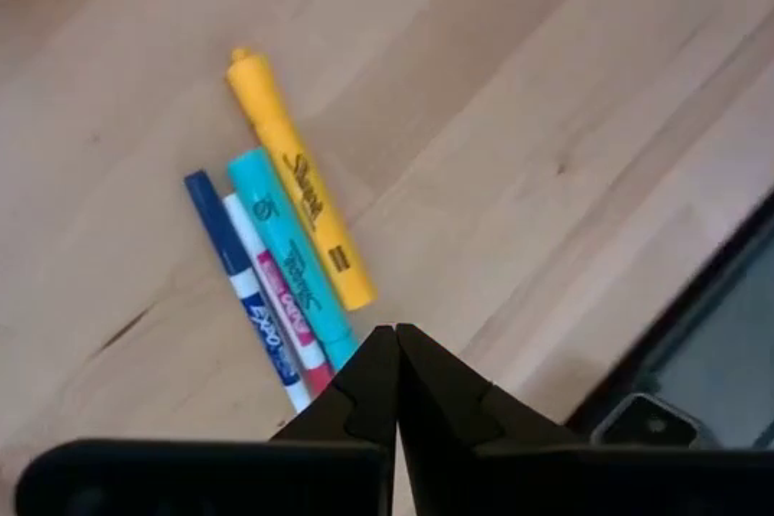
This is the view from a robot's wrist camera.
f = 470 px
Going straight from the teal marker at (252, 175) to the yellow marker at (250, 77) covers 3.9 cm.
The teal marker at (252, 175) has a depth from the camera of 19.4 cm.
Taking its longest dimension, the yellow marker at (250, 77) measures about 12.1 cm.
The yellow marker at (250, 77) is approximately 1.5 cm in width.
